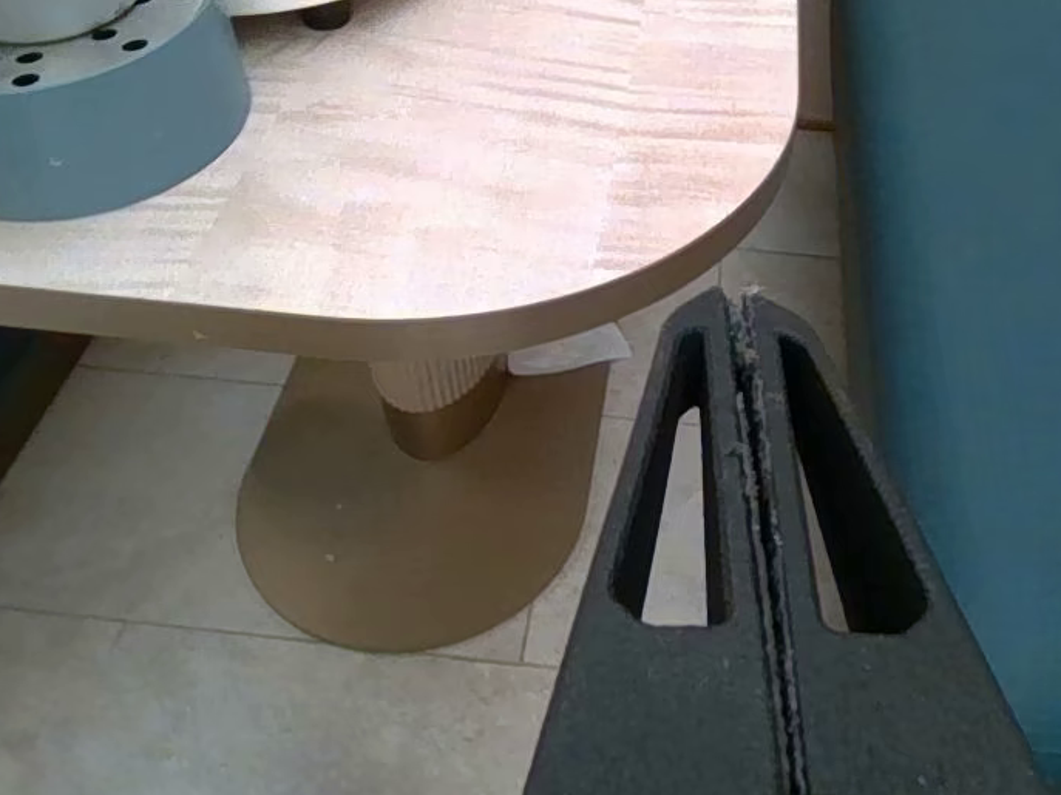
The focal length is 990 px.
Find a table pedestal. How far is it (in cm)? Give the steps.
Location: (408, 524)
Edges: (240, 490), (583, 514)
Apparent size = √((583 − 240)² + (514 − 490)²) = 344 px
Actual size ≈ 38.3 cm
Depth = focal length × actual size / apparent size = 990 × 38.3 / 344 = 110.2 cm
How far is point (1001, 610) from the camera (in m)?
0.565
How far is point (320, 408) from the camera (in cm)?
117.9
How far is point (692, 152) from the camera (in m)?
0.368
